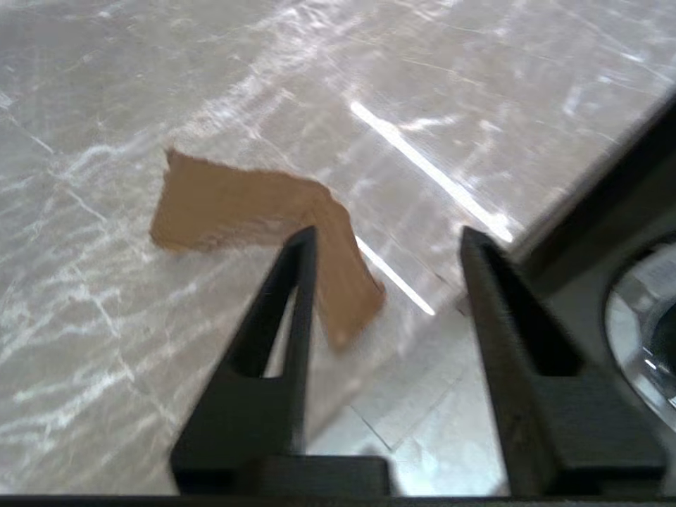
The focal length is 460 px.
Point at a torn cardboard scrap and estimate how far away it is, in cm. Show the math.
Location: (236, 212)
Opposite edges: (167, 172), (384, 298)
Size in the image = sqrt((384 - 167)^2 + (298 - 172)^2) = 251 px
Actual size ≈ 17.3 cm
Distance from the camera = focal length * actual size / size in the image = 460 * 17.3 / 251 = 31.7 cm
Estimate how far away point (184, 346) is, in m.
0.26
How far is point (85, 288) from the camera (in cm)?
27.8
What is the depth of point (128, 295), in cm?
27.7
